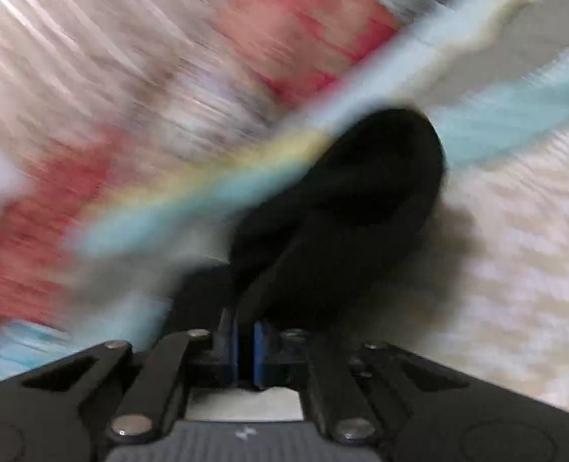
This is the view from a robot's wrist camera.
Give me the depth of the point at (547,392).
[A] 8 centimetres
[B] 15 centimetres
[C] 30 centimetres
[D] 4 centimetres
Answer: B
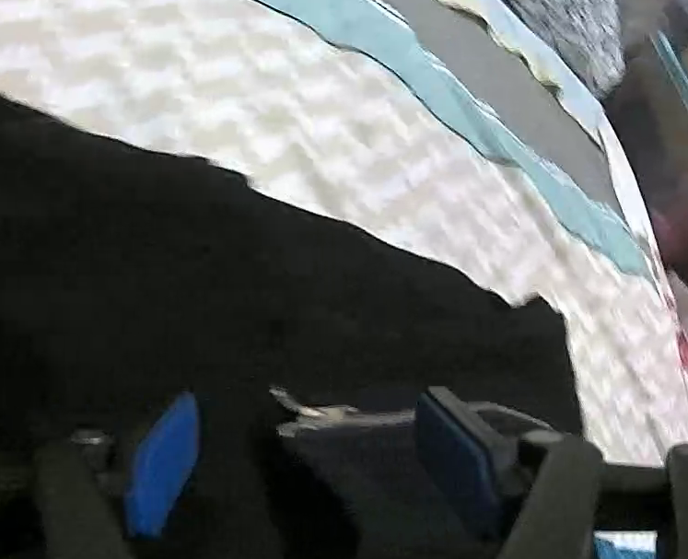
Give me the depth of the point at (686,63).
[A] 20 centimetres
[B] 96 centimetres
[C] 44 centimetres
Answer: B
